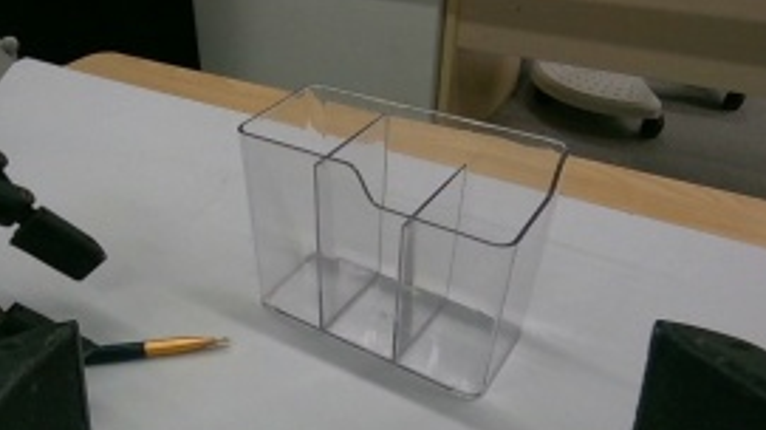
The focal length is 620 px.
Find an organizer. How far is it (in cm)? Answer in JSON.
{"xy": [402, 193], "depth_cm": 30.0}
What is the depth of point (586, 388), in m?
0.276
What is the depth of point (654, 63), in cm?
122.8
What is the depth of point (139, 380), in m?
0.294
